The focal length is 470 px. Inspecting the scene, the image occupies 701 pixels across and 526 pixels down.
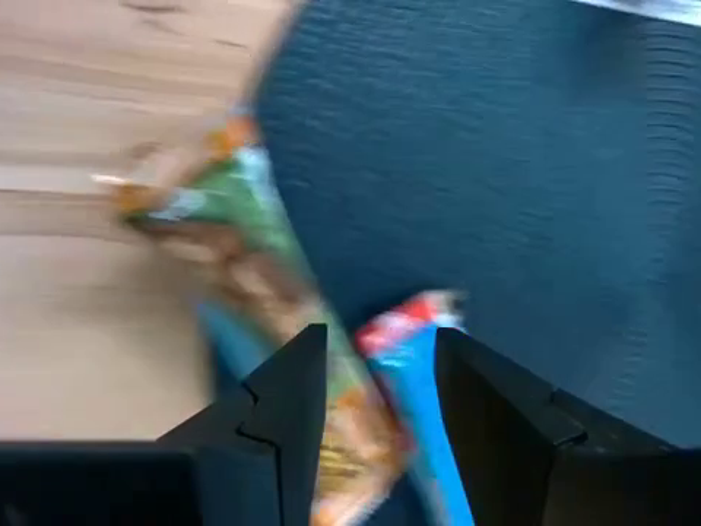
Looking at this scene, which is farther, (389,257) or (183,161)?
(389,257)

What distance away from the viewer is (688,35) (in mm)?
199

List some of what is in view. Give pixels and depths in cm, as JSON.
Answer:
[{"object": "blue-wrapped bar", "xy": [421, 395], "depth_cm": 15.4}]

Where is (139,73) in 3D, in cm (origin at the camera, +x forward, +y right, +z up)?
(12.9, -5.8, 5.2)

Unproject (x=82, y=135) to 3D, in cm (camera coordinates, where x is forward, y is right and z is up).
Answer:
(12.7, -7.3, 3.5)

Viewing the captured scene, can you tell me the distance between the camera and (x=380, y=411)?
0.151 metres

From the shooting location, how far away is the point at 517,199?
0.597ft

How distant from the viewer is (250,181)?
120 millimetres

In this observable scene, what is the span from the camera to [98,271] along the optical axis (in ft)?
0.442

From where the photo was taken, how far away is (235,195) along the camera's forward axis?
0.119m

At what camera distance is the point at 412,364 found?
0.152 m

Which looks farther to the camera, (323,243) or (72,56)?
(323,243)

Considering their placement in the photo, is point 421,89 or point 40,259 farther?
point 421,89

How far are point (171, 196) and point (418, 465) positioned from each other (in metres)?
0.117

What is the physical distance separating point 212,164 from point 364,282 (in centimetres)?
7.0

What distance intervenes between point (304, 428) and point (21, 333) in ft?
0.333

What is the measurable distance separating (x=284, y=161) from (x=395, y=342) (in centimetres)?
6.7

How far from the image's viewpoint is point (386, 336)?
0.152m
